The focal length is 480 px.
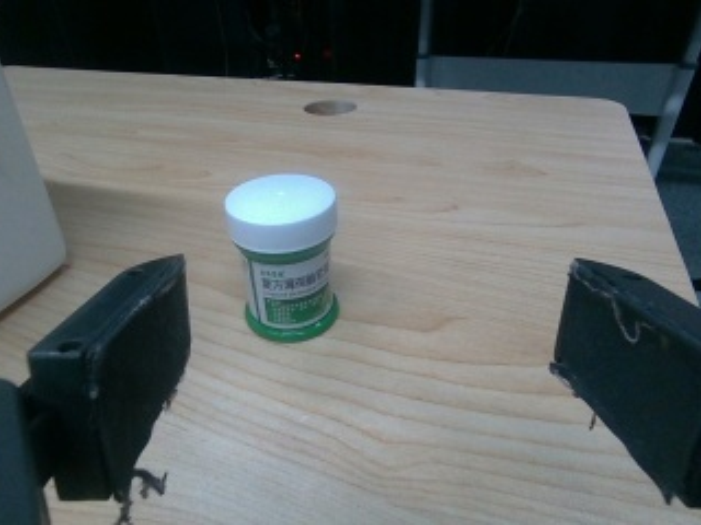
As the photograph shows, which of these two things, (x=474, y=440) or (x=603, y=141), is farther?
(x=603, y=141)

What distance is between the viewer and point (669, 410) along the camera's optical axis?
0.07 metres

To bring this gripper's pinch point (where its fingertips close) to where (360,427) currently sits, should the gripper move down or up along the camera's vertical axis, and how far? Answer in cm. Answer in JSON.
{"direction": "down", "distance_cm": 4.7}

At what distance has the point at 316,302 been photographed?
186mm

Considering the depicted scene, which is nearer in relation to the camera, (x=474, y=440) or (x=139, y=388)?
(x=139, y=388)

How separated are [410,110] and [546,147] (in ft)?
0.43

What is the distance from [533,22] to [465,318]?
6.322 ft

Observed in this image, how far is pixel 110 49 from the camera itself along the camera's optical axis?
6.011 feet

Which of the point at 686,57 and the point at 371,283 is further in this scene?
the point at 686,57

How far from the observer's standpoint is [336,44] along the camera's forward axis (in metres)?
2.02

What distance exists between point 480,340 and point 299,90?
393mm

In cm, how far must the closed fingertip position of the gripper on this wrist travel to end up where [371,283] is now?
10.8

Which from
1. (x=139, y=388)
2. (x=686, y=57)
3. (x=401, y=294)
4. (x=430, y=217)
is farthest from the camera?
(x=686, y=57)

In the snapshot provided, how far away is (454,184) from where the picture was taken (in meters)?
0.31

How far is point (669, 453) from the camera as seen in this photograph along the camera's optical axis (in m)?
0.07

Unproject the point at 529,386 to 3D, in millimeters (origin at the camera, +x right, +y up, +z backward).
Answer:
(63, -44, -170)

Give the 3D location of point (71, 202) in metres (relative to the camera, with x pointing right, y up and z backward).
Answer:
(-0.179, 0.039, -0.294)

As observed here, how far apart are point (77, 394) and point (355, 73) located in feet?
7.18

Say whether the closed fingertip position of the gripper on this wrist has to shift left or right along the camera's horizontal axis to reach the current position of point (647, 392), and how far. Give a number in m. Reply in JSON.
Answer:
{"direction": "right", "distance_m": 0.043}

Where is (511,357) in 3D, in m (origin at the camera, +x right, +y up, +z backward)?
(0.060, -0.036, -0.182)

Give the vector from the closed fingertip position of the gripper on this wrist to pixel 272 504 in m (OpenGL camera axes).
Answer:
(-0.025, -0.062, -0.021)

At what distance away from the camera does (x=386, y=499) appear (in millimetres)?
135

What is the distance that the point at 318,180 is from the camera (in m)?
0.18

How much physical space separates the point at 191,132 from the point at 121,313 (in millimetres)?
364

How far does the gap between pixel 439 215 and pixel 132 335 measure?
0.722 feet

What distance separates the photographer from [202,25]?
74.33 inches

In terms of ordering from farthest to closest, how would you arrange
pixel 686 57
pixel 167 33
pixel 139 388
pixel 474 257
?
pixel 167 33, pixel 686 57, pixel 474 257, pixel 139 388
